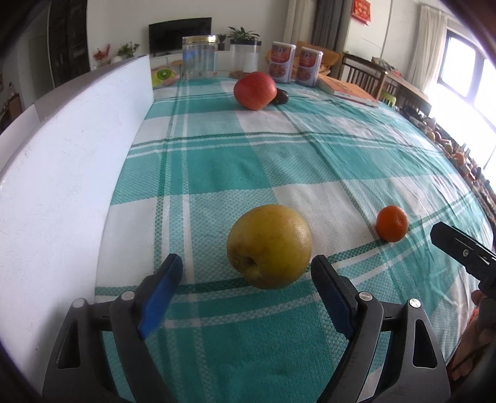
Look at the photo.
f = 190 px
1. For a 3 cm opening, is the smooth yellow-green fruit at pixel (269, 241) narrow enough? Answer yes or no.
no
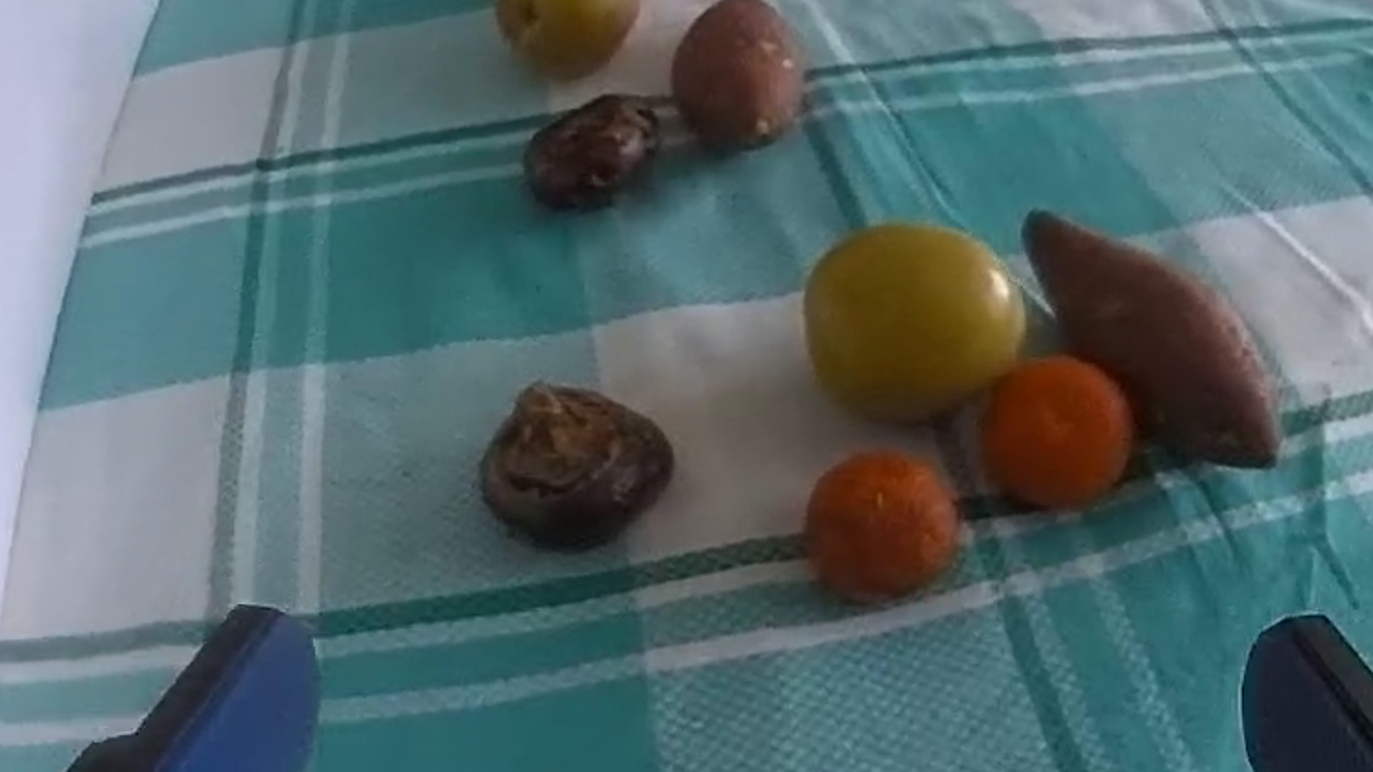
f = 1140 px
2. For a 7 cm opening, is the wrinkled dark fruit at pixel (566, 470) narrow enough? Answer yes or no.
yes
